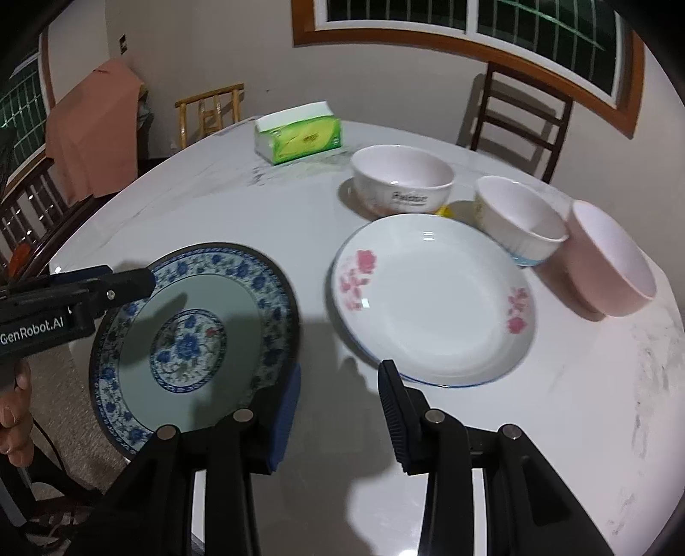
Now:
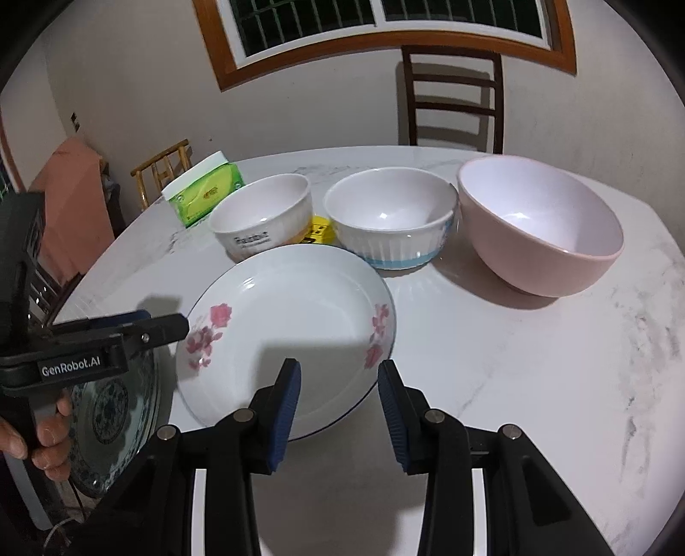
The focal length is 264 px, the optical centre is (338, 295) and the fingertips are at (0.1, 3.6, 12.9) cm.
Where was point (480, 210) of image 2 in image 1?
[589, 243]
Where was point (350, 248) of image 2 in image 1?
[493, 236]
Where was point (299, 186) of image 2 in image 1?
[437, 165]
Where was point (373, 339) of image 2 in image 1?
[512, 313]
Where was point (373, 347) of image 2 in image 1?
[515, 319]
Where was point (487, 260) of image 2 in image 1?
[575, 278]
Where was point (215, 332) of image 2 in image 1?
[360, 277]
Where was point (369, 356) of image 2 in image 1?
[512, 325]
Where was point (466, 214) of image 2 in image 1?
[572, 242]
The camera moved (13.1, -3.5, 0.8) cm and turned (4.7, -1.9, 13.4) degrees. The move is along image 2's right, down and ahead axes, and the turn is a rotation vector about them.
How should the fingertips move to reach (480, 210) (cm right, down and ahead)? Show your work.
In image 1: (589, 243)
Lens distortion: too large to triangulate
Depth ≈ 14.1 cm
Right of the camera ≈ 8.9 cm
Down from the camera ≈ -5.3 cm
From the fingertips = (right, down, depth) − fingertips = (8.9, -5.3, 14.1) − (0.1, 3.6, 12.9) = (8.8, -8.9, 1.2) cm
Would closing now pinch that exact spot? no
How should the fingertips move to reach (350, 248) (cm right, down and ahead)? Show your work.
In image 1: (493, 236)
Lens distortion: too large to triangulate
Depth ≈ 20.8 cm
Right of the camera = (x − centre x) × depth / focal length = (350 − 338) × 20.8 / 264 = 0.9 cm
Down from the camera = (y − centre y) × depth / focal length = (248 − 295) × 20.8 / 264 = -3.7 cm
From the fingertips = (right, down, depth) − fingertips = (0.9, -3.7, 20.8) − (0.1, 3.6, 12.9) = (0.8, -7.3, 7.9) cm
Would closing now pinch that exact spot? no
